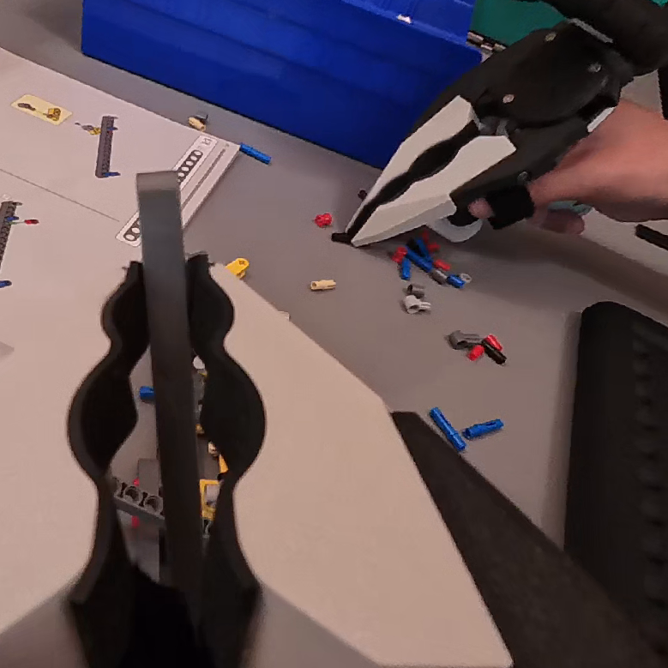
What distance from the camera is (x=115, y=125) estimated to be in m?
0.443

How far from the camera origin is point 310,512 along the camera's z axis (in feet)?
0.269

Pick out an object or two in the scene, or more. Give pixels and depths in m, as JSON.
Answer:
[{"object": "dark beam", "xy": [164, 241], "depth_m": 0.126}, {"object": "blue bin", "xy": [262, 11], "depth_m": 0.469}]

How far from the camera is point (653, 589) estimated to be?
1.010 ft

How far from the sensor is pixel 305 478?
86 mm

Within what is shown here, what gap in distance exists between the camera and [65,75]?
0.473 m

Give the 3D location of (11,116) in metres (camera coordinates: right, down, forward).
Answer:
(-0.208, -0.139, 0.405)

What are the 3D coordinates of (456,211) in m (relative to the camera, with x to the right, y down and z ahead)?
(0.061, -0.071, 0.431)

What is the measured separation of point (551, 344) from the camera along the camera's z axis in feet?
1.485

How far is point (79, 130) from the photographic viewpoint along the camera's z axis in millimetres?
422

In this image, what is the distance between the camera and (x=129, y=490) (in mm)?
246
